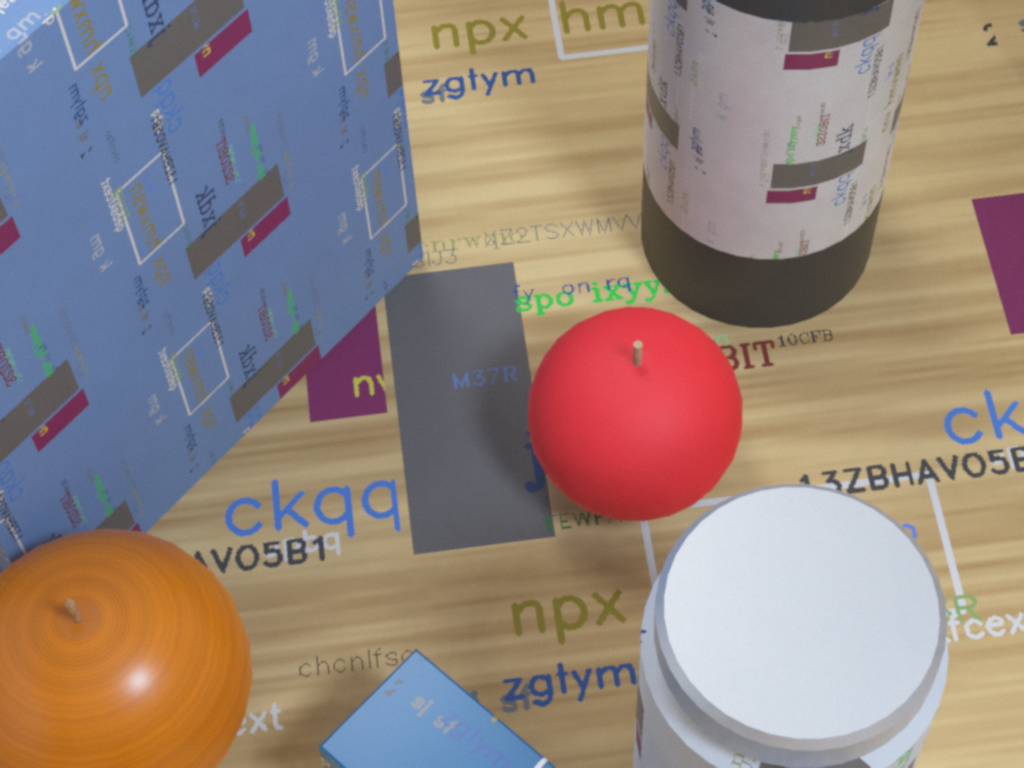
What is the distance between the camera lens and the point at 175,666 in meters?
0.55

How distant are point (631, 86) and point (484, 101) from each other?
0.05 m

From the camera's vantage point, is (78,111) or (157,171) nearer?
(78,111)

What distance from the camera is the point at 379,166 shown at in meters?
0.63

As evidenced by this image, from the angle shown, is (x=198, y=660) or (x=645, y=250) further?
(x=645, y=250)

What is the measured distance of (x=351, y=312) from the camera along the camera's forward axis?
26.27 inches

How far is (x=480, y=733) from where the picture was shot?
21.99 inches

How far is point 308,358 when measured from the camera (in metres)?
0.66

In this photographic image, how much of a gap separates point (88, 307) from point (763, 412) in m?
0.22

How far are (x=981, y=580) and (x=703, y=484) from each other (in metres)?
0.09

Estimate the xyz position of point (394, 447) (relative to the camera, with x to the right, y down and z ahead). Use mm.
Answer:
(-37, 20, 653)

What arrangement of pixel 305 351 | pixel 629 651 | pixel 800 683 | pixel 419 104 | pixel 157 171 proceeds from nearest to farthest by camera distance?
pixel 800 683 < pixel 157 171 < pixel 629 651 < pixel 305 351 < pixel 419 104

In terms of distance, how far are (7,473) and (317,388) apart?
0.13 meters

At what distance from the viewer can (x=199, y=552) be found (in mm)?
636

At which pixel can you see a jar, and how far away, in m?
[791, 638], 0.473 m

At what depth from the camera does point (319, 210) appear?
0.61 meters

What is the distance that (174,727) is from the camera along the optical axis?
0.55 m

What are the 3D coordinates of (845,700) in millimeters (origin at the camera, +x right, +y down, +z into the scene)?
(74, 70, 465)
